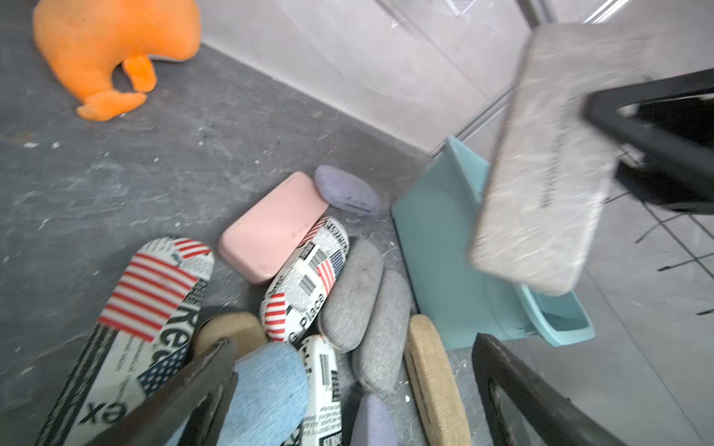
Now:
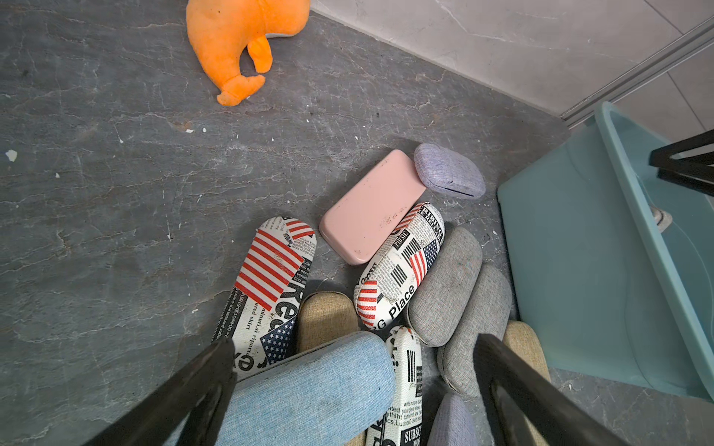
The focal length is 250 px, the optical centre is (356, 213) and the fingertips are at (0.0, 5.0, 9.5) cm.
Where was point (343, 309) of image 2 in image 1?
[247, 327]
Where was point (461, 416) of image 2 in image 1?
[378, 411]
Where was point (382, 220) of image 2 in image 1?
[287, 235]
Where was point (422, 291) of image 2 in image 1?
[332, 298]
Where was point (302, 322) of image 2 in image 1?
[196, 349]
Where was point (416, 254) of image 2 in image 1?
[323, 263]
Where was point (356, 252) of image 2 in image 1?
[261, 267]
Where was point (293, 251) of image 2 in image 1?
[184, 272]
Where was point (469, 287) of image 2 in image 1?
[374, 289]
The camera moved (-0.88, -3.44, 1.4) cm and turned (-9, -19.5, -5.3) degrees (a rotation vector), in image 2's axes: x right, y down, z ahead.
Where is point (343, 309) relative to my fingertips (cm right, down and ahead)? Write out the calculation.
Match in image 1: (247, 327)
Lens distortion: small
Corrected for the turn = (247, 327) rotated by (9, 19.5, 5.3) degrees = (334, 270)
Shift in y = 270 - 309 = -39 px
Pixels from centre = 270 - 213 = 57 px
Depth = (focal length * move down - pixels from centre * move ahead) / shift = (250 * (-3.44) - 57 * 1.4) / (-39) = (-860 - 79.8) / (-39) = -939.8 / (-39) = 24.1 cm
Right of the camera ≈ -1.3 cm
Down from the camera ≈ 8.7 cm
From the fingertips = (right, down, depth) - fingertips = (-1.3, 8.7, 24.1) - (0.0, 5.0, 9.5) = (-1.3, 3.7, 14.6) cm
Would the fingertips close on that exact spot? no
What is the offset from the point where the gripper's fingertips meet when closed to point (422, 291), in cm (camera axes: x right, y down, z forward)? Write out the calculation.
Match in image 1: (332, 298)
Lens distortion: small
Corrected for the turn = (332, 298) rotated by (9, 19.5, 5.3) degrees = (412, 259)
Shift in y = 259 - 291 = -32 px
Pixels from centre = 259 - 213 = 46 px
Depth = (focal length * move down - pixels from centre * move ahead) / shift = (250 * (-3.44) - 46 * 1.4) / (-32) = (-860 - 64.4) / (-32) = -924.4 / (-32) = 28.9 cm
Right of the camera ≈ 7.7 cm
Down from the camera ≈ 8.5 cm
From the fingertips = (right, down, depth) - fingertips = (7.7, 8.5, 28.9) - (0.0, 5.0, 9.5) = (7.7, 3.5, 19.4) cm
Would the fingertips close on that exact spot? no
